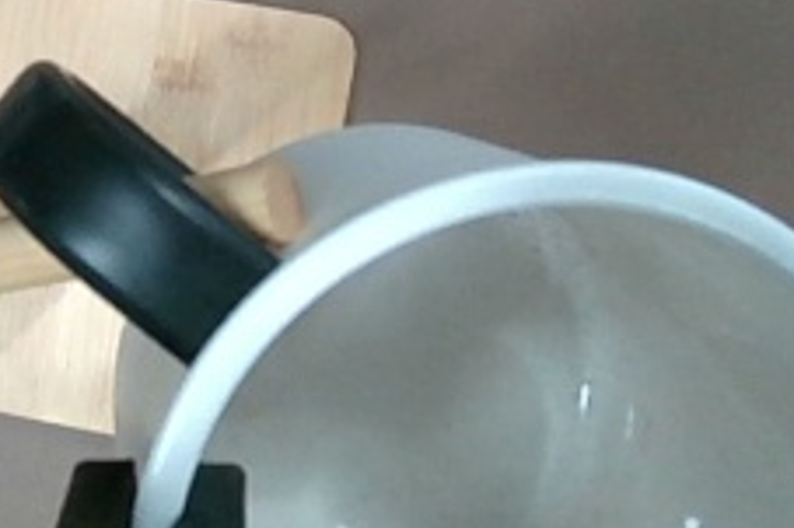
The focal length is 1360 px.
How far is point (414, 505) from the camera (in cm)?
23.3
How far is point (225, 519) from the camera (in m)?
0.14
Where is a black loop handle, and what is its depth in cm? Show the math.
Location: (68, 162)
Edge pixels: (65, 264), (164, 152)
Size in pixels = sqrt((164 - 65)**2 + (264 - 152)**2) = 149 px
Physical size ~ 1.7 cm
Distance from the camera = focal length * physical size / size in pixels = 1360 * 1.7 / 149 = 15.5 cm
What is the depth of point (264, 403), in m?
0.24
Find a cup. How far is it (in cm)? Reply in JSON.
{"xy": [564, 410], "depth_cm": 22.7}
